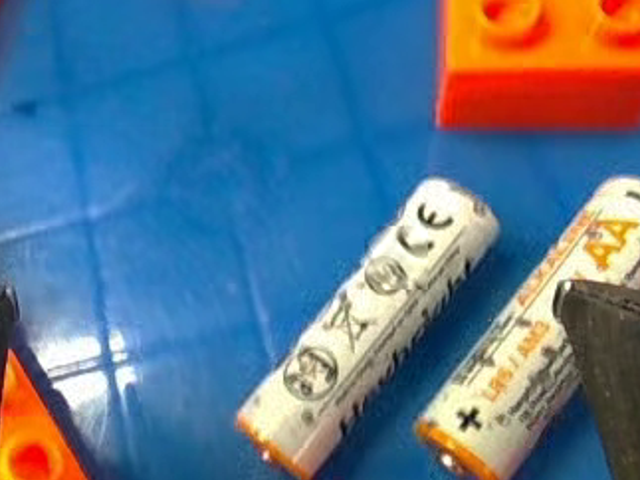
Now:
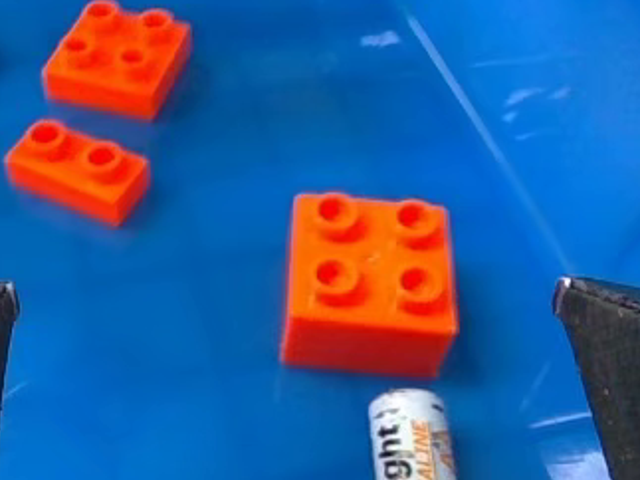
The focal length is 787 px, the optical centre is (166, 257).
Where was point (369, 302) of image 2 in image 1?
[555, 39]
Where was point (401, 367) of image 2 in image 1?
[601, 119]
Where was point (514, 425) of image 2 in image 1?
out of view
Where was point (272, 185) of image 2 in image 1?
out of view
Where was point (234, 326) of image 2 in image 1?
[376, 86]
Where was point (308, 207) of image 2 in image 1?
out of view
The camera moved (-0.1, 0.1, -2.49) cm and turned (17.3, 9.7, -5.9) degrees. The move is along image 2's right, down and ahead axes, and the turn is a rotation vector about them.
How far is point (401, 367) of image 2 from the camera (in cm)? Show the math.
Match in image 1: (601, 119)
Lens distortion: small
Corrected for the turn = (601, 119) rotated by (-17.3, -9.7, 5.9) degrees = (439, 396)
Shift in x = 439 - 401 = 38 px
Pixels from centre = 439 - 166 = 273 px
Depth = (focal length · move right - pixels from centre · move ahead) / shift = (787 · (-0.1) - 273 · (-2.49)) / 38 = (-78.7 - (-679.77)) / 38 = 601.07 / 38 = 15.8 cm
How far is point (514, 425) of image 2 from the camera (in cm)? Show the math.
Match in image 1: out of view, so can't triangulate
Depth ≈ 15.7 cm
